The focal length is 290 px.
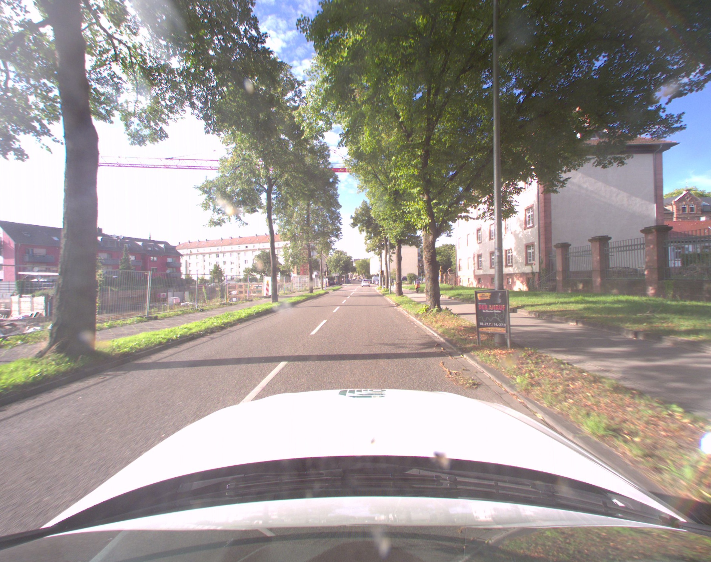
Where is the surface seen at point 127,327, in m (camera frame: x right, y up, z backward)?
(-7.68, -1.54, -9.84)

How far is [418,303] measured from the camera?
16862 mm

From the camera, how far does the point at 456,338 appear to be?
6799 millimetres

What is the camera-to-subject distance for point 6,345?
711cm

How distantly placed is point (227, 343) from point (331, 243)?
31179 millimetres

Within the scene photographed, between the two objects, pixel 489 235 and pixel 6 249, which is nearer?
pixel 489 235

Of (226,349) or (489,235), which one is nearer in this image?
(226,349)

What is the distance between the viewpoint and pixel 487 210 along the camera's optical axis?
14156mm

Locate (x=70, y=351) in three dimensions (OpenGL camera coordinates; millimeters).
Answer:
(-5400, -1311, -5538)

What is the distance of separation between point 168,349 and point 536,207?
28.0m

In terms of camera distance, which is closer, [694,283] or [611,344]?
[611,344]

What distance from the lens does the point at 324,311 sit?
14761 mm

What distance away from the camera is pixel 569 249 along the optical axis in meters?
23.5

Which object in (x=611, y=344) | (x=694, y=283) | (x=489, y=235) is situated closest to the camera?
(x=611, y=344)

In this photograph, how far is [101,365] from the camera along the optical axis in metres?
5.60

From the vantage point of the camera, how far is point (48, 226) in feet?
199

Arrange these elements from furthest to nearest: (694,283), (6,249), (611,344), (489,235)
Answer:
(6,249) > (489,235) > (694,283) > (611,344)

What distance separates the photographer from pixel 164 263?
80.1 m

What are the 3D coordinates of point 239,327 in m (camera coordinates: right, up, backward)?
(-4.12, -1.61, -10.30)

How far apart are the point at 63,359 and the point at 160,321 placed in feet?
20.7

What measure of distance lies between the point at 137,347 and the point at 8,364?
1.95 metres

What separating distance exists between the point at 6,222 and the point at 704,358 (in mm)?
87938

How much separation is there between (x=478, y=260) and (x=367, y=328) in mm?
32795
